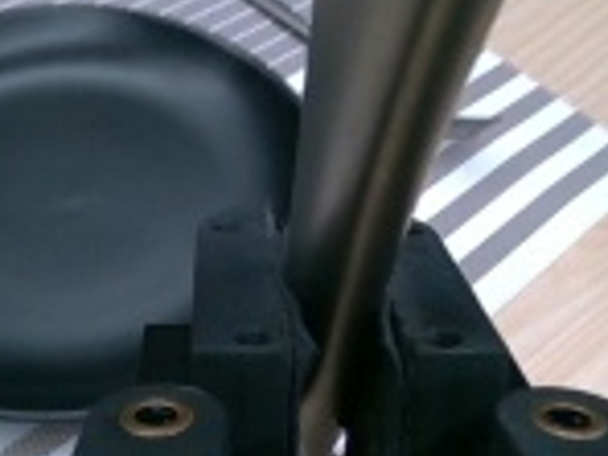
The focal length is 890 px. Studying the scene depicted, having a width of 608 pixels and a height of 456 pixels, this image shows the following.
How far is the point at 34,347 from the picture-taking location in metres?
0.308

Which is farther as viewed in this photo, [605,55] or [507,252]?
[605,55]

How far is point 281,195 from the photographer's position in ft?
1.165

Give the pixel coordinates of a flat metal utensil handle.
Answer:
[416,10]

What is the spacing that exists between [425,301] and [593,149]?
1.193ft

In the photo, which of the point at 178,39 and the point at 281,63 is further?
the point at 281,63

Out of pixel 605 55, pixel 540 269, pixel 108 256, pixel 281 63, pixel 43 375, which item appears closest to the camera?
pixel 43 375

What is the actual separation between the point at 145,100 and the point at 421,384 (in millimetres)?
328

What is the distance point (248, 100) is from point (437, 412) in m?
0.312

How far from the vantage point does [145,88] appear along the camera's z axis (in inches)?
15.44

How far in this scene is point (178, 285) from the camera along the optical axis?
334 mm

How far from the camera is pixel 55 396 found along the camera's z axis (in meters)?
0.282

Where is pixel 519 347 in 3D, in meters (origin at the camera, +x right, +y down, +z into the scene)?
(0.082, 0.046, 0.347)

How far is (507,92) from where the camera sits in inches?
17.52

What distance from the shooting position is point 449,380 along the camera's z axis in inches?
3.11

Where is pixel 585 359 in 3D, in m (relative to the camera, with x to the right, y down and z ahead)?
(0.107, 0.050, 0.348)

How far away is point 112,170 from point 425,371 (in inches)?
11.89

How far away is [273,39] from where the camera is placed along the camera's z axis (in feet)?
1.454
